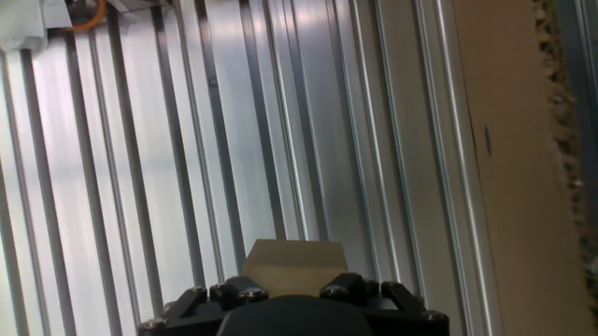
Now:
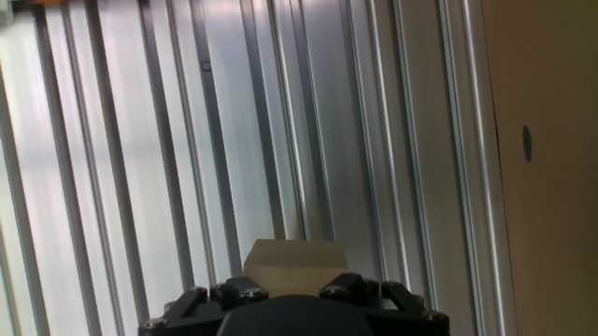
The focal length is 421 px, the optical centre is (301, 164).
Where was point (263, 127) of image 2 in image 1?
[264, 139]
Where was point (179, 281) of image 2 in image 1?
[189, 278]
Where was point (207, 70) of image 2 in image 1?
[214, 85]
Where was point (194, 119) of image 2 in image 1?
[203, 132]
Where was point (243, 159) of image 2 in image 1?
[246, 167]
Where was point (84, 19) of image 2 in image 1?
[107, 42]
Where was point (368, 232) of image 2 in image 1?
[360, 234]
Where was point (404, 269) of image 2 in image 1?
[395, 269]
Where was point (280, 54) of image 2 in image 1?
[279, 74]
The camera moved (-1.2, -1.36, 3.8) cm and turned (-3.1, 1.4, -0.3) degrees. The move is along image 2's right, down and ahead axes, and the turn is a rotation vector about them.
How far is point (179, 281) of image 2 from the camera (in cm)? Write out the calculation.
Same point in image 1: (189, 278)
Lens distortion: small
Corrected for the turn = (189, 278) rotated by (3.1, -1.4, 0.3) degrees = (179, 254)
Shift in y = 254 − 281 = -27 px
Pixels from centre = 254 − 164 = 90 px
Depth = (focal length × move down − pixels from centre × move ahead) / shift = (421 × (-1.36) − 90 × 3.8) / (-27) = (-572.56 − 342) / (-27) = -914.56 / (-27) = 33.9 cm
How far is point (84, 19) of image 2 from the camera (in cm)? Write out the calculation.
Same point in image 1: (107, 42)
Lens distortion: small
Corrected for the turn = (107, 42) rotated by (3.1, -1.4, 0.3) degrees = (92, 14)
Shift in x = 92 − 84 = 8 px, too small to triangulate
Estimated depth ≈ 32.8 cm
